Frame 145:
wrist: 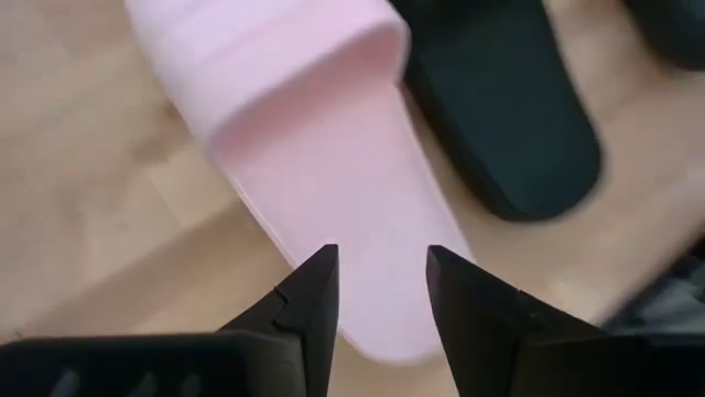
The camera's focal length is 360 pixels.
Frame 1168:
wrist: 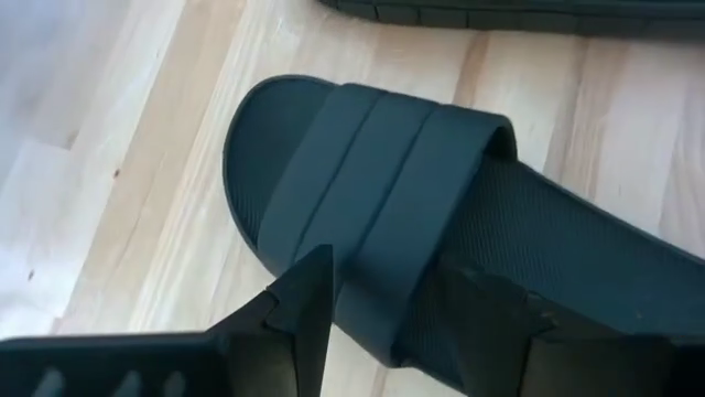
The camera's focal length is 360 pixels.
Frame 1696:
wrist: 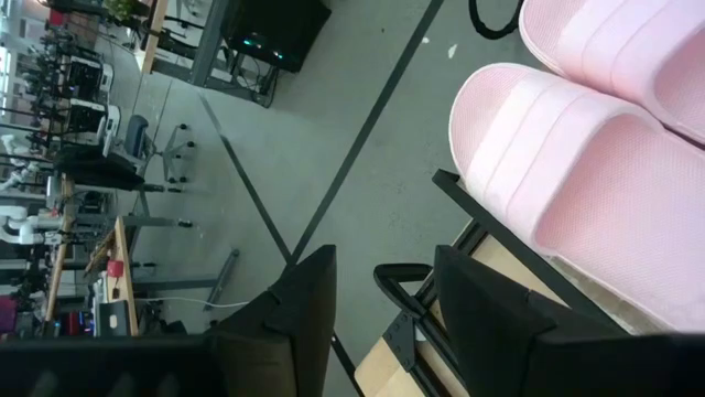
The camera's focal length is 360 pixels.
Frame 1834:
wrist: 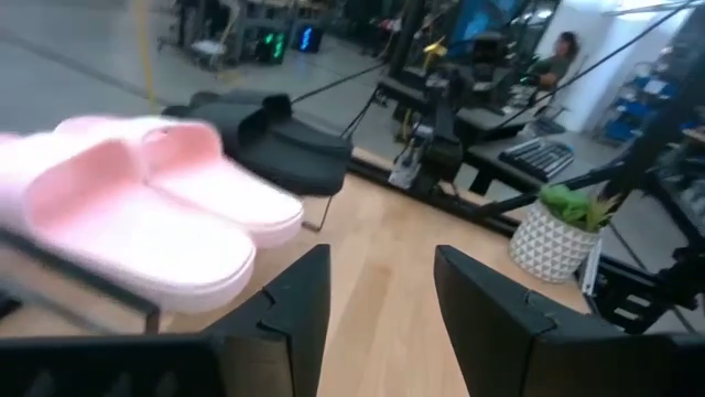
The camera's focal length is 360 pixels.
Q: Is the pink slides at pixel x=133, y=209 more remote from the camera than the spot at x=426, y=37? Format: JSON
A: {"result": false}
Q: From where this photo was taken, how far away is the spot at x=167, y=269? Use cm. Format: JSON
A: {"result_cm": 22}
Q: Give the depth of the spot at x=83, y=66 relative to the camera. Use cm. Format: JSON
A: {"result_cm": 264}
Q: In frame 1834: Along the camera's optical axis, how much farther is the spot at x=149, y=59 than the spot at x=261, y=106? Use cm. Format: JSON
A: {"result_cm": 270}
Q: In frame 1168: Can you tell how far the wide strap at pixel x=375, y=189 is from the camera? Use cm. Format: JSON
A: {"result_cm": 13}
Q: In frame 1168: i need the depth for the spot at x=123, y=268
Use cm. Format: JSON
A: {"result_cm": 21}
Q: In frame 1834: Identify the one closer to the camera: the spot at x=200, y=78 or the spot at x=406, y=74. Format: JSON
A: {"result": "spot at x=406, y=74"}
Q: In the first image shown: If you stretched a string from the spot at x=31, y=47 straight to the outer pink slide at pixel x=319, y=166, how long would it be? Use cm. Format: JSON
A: {"result_cm": 14}
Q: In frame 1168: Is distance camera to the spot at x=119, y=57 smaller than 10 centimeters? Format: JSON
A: {"result": false}
